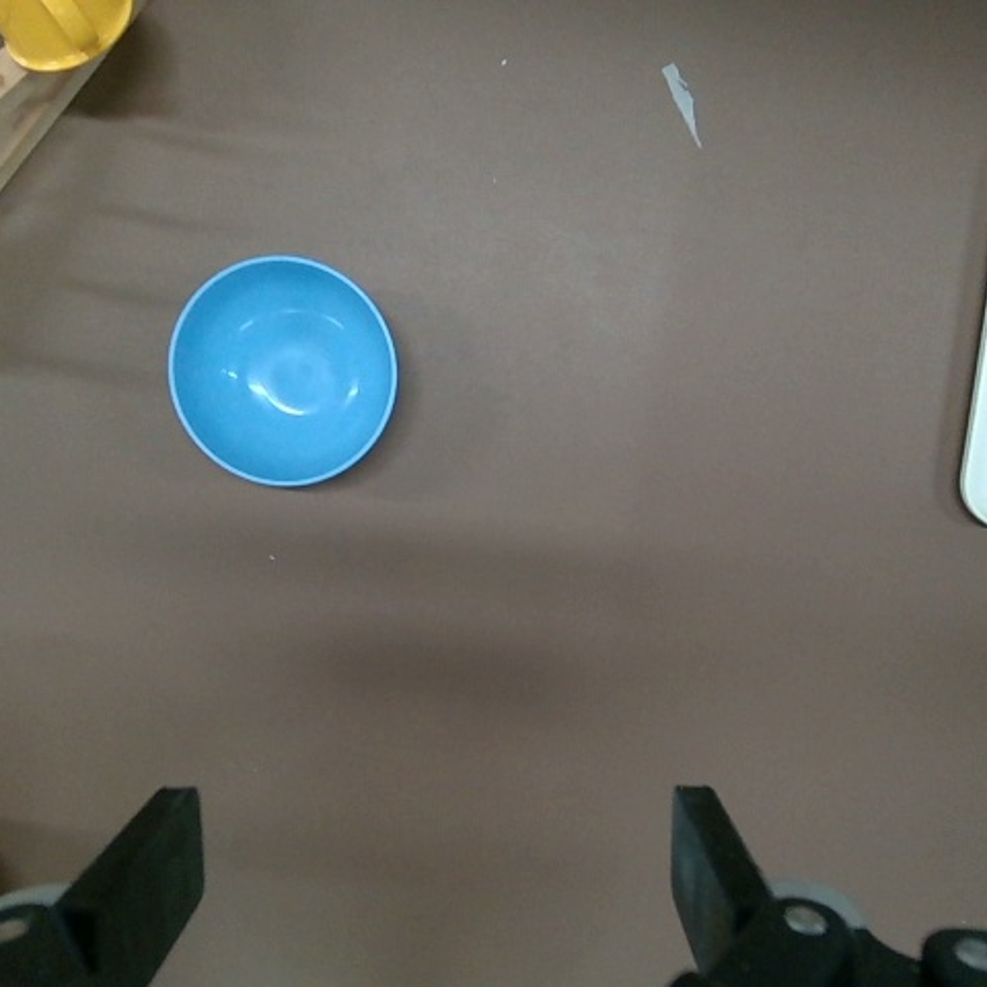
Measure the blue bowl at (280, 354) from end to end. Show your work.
Physical size ≈ 13.5 cm
Edges: (282, 258), (282, 484)
Apparent size = 484 − 258 = 226 px
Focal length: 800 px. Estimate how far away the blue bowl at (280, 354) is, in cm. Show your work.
Distance = focal length × physical size / apparent size = 800 × 13.5 / 226 = 47.8 cm
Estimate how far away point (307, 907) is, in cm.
57.1
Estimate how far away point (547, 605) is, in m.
0.544
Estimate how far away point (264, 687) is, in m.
0.547
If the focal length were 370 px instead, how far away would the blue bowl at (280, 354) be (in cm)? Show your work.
Distance = focal length × physical size / apparent size = 370 × 13.5 / 226 = 22.1 cm
